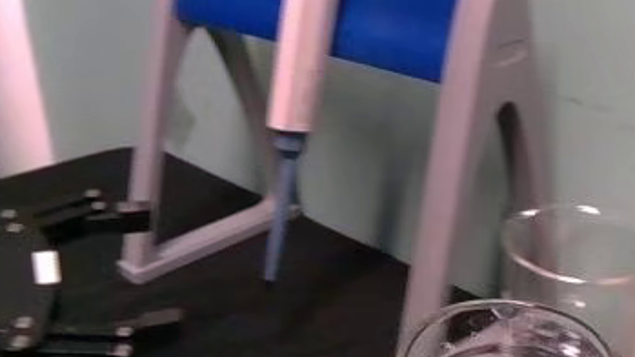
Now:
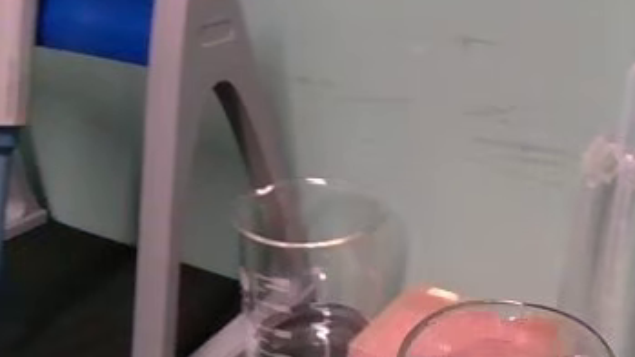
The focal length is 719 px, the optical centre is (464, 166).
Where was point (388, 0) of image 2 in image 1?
out of view
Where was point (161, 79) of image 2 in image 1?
[454, 94]
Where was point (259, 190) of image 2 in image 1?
[526, 212]
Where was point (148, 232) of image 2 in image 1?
[424, 249]
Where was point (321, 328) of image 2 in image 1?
out of view
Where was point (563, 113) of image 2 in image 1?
out of view
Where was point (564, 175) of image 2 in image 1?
out of view
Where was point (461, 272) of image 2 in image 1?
out of view
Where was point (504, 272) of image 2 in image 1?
out of view
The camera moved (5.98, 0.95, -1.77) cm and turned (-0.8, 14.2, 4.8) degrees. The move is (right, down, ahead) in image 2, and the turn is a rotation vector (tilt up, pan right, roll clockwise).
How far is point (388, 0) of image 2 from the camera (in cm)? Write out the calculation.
Match in image 1: out of view, so can't triangulate
Depth by eye ≈ 43.5 cm
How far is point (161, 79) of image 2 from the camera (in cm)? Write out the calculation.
Match in image 1: (454, 94)
Lens distortion: small
Without the rotation = (454, 94) rotated by (0.8, -14.2, -4.8) degrees = (265, 90)
Disparity in x = 265 - 161 = 104 px
Pixels from centre = 265 - 464 = -199 px
Depth = (focal length * move right - pixels from centre * move ahead) / disparity = (719 * 5.98 - (-199) * (-1.77)) / 104 = (4299.62 - 352.23) / 104 = 3947.39 / 104 = 38.0 cm
